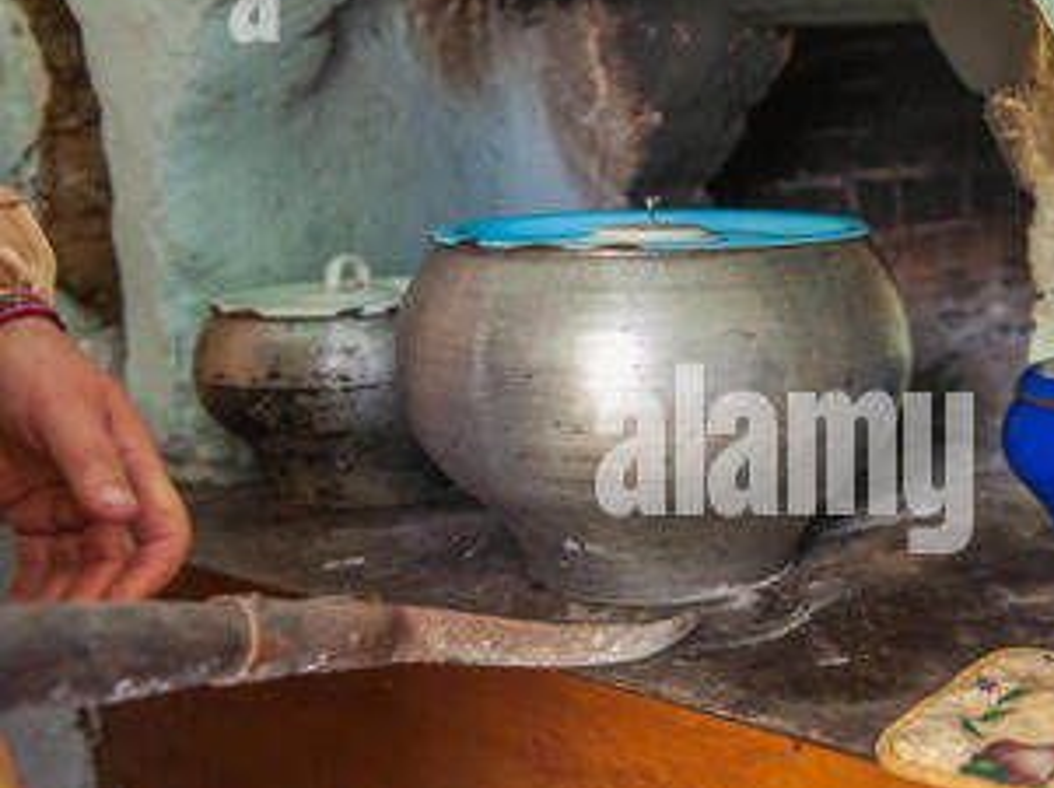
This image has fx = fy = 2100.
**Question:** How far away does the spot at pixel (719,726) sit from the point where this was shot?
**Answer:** Its depth is about 121.1cm.

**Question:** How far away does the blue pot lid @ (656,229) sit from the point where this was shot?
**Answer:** Its depth is about 132.5cm.

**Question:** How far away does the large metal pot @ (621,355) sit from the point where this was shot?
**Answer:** Its depth is about 125.2cm.

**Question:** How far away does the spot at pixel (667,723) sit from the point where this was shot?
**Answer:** Its depth is about 123.4cm.

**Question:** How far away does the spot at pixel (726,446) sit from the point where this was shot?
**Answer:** Its depth is about 126.7cm.

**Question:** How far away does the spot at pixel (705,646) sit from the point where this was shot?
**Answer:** Its depth is about 128.3cm.

